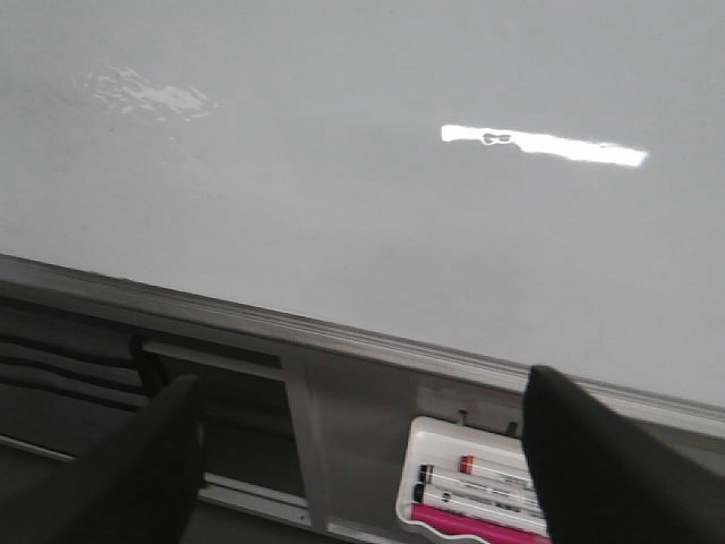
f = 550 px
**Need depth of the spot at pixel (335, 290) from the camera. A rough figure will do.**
The depth is 35 cm.

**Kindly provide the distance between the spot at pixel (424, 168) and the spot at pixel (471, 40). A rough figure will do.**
I'd say 7 cm.

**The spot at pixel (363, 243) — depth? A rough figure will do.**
That's 34 cm.

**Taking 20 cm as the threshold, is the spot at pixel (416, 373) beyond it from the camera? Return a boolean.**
True

